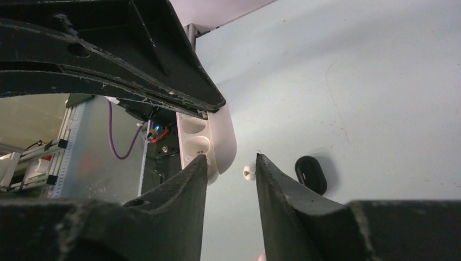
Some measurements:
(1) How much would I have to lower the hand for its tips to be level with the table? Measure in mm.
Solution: 265 mm
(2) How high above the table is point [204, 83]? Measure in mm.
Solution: 290 mm
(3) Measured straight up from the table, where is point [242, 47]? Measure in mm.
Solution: 0 mm
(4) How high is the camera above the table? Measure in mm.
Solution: 392 mm
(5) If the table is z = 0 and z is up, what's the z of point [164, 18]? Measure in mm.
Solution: 317 mm
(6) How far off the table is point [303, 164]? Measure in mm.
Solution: 20 mm
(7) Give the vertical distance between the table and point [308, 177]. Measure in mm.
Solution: 22 mm
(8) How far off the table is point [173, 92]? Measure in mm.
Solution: 307 mm
